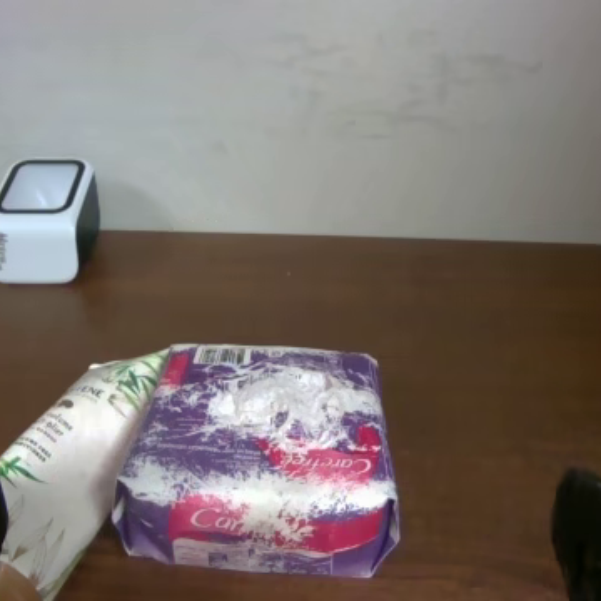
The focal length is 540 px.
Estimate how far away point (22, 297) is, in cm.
50.0
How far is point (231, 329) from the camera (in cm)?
45.5
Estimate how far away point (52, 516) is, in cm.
25.3
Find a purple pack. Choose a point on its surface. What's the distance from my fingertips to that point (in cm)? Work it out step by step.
Where the fingertips would meet: pixel (269, 497), depth ≈ 9.5 cm
Purple pack: pixel (254, 486), depth ≈ 24.1 cm
Ahead = object depth - fingertip depth = 24.1 - 9.5 = 14.6 cm
Right of the fingertips ≈ -0.7 cm
Down from the fingertips ≈ 4.9 cm
Distance = √(ahead² + right² + down²) = √(14.6² + (-0.7)² + 4.9²) = 15.4 cm
